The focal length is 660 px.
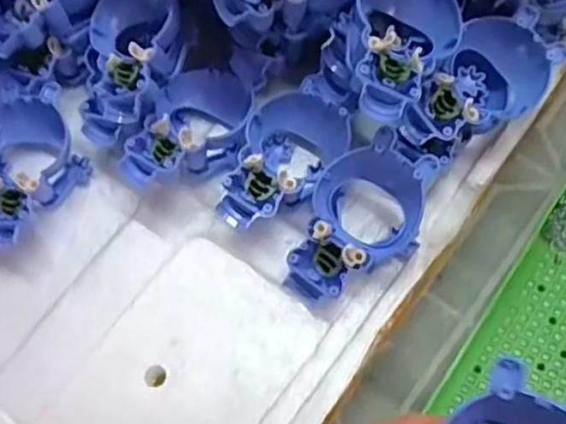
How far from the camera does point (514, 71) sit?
0.393 m

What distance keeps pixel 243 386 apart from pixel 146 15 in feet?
0.788

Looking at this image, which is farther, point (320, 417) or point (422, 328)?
point (422, 328)

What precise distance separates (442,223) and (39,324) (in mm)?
244

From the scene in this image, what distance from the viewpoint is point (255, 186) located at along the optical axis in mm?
380

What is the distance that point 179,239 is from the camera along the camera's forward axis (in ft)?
1.299

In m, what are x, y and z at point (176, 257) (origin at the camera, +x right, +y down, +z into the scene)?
(-0.063, 0.027, 0.391)

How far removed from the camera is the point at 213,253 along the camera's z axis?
39.3cm

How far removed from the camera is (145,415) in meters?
0.355

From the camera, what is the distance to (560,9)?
1.359 ft

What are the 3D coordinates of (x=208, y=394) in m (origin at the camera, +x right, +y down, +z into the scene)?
(-0.040, 0.099, 0.359)

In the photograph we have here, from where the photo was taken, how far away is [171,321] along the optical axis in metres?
0.375

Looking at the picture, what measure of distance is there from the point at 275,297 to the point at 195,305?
4.7 centimetres

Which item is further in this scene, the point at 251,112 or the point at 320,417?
the point at 251,112

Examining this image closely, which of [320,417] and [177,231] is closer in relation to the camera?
[320,417]

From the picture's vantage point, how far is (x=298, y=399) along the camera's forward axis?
0.348 meters

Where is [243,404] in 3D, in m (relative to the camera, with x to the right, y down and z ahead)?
(-0.022, 0.104, 0.355)

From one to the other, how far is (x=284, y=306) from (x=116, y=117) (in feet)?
0.488

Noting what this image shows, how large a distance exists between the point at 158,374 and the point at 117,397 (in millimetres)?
25

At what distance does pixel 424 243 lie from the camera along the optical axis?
0.386 metres

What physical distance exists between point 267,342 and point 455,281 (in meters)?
0.125
